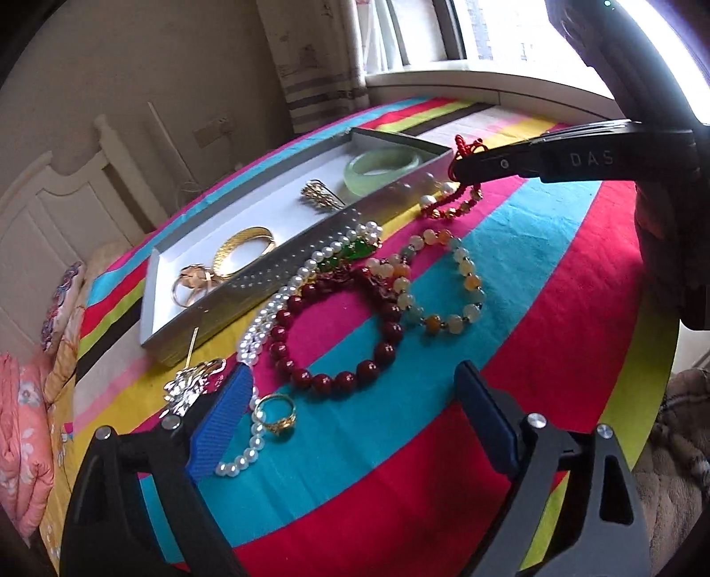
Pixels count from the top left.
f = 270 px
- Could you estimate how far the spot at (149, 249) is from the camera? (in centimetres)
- 34.6 cm from the camera.
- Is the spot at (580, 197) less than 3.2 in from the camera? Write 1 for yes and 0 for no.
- 0
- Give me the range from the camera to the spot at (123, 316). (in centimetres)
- Maybe 24.6 cm.
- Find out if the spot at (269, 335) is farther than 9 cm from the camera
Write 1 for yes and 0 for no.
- 1
